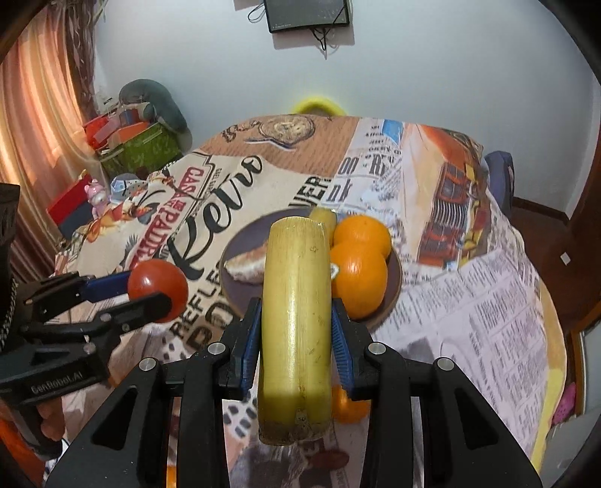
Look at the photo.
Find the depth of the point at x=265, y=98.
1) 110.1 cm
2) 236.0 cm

1

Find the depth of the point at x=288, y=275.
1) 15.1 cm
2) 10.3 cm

2

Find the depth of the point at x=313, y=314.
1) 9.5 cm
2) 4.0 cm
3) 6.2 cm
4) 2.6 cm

1

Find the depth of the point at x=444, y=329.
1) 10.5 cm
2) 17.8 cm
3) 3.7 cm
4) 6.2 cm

2

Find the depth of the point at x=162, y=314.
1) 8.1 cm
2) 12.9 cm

2

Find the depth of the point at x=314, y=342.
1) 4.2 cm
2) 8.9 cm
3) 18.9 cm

2

